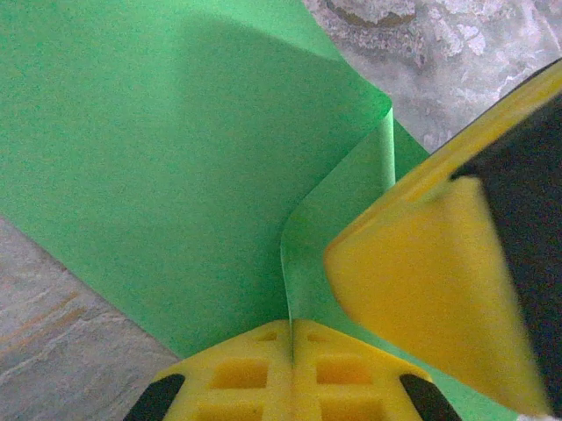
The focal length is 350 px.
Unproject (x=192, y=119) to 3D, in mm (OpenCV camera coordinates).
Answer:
(-24, -24, 88)

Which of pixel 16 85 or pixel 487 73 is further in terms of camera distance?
pixel 487 73

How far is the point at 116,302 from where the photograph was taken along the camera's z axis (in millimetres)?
78

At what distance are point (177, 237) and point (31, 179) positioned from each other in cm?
3.3

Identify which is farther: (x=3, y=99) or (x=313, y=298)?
(x=313, y=298)

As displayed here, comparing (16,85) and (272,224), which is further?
(272,224)

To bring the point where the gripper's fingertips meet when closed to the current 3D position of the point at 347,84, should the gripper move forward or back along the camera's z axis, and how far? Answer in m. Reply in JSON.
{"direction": "forward", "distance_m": 0.018}

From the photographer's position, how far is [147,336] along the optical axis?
80mm

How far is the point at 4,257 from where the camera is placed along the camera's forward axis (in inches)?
2.74

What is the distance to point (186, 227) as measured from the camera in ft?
0.282

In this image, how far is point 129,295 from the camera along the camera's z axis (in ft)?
0.260

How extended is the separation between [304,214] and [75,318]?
0.202 ft

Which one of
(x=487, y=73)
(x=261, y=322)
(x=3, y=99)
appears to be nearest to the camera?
(x=3, y=99)

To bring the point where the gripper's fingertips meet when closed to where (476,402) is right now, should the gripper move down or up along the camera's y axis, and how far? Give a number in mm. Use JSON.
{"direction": "down", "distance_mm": 31}

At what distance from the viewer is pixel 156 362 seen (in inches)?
3.18

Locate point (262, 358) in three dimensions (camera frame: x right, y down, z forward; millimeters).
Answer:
(-5, 30, 71)

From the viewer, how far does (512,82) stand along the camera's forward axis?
15.2cm

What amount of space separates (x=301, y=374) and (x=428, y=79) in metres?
0.114

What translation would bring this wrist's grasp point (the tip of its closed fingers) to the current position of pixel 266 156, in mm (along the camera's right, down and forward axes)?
(-7, -50, 4)

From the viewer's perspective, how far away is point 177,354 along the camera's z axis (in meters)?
0.083

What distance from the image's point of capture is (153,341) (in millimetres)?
81

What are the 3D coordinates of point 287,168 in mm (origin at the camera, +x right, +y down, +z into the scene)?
(1, -12, 100)

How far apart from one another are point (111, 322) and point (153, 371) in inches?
0.61

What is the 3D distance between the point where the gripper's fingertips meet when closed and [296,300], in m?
0.011

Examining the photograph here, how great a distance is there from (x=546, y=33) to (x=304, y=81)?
0.145m

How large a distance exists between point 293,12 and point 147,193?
2.75 inches

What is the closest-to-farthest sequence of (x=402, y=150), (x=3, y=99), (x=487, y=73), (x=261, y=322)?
(x=3, y=99) → (x=261, y=322) → (x=402, y=150) → (x=487, y=73)
